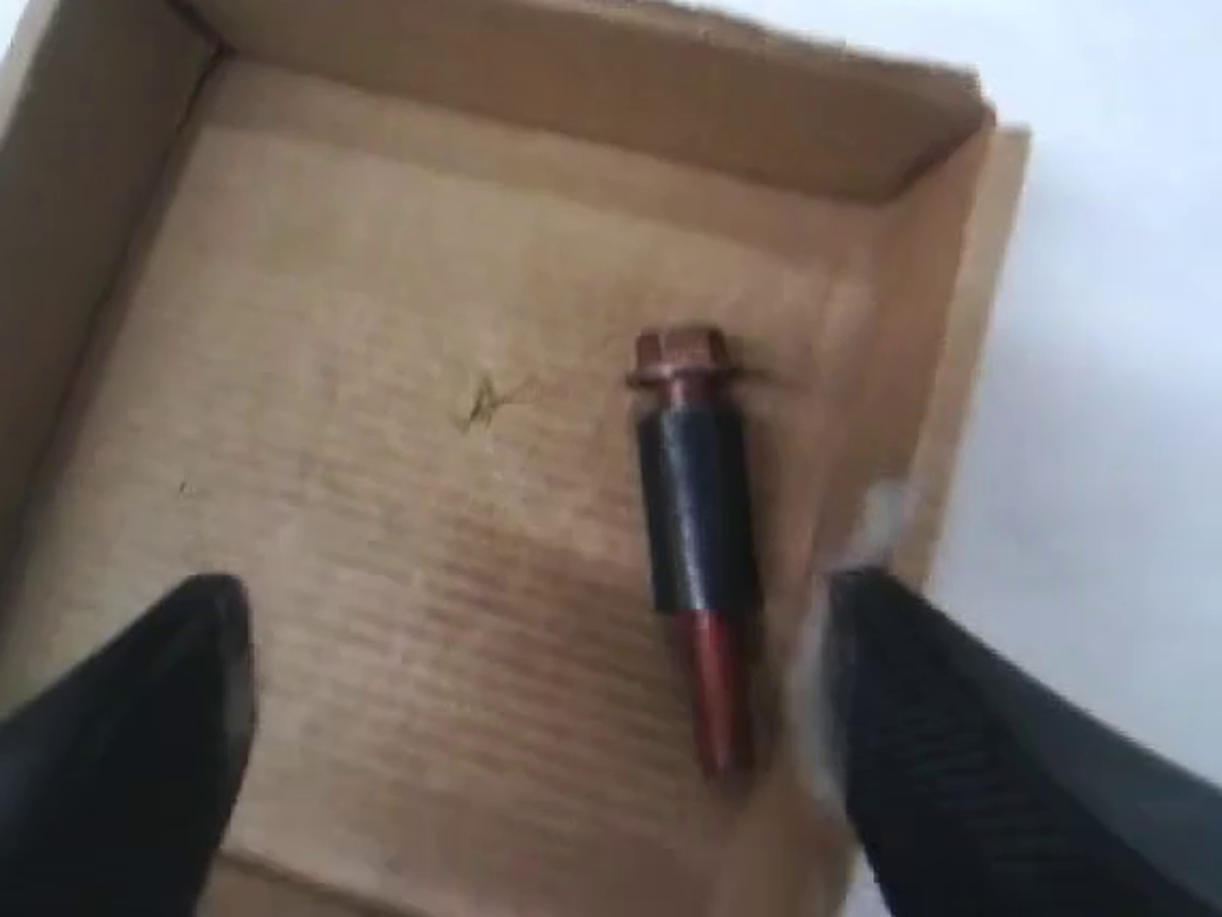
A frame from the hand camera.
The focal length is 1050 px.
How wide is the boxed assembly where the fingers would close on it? roughly 0.7 inches
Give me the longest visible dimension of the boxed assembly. roughly 2.8 inches
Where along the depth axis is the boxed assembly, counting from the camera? roughly 6.6 inches
